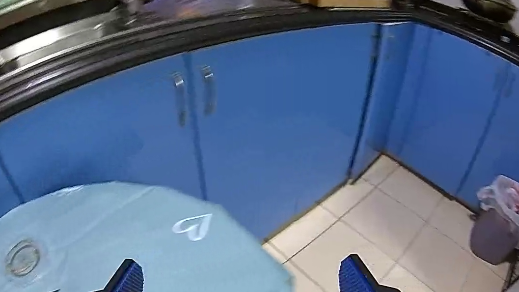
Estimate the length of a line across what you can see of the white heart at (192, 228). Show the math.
True size ≈ 4.4 cm
Edges: (175, 232), (208, 225)
Size in pixels = √((208 − 175)² + (232 − 225)²) = 34 px
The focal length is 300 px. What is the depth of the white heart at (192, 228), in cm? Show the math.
Distance from the camera = focal length × true size ÷ size in pixels = 300 × 4.4 ÷ 34 = 38.8 cm
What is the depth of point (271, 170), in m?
0.852
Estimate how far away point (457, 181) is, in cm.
114.3
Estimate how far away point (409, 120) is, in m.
1.245
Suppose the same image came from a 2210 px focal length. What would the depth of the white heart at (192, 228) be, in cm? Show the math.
Distance from the camera = focal length × true size ÷ size in pixels = 2210 × 4.4 ÷ 34 = 286.0 cm
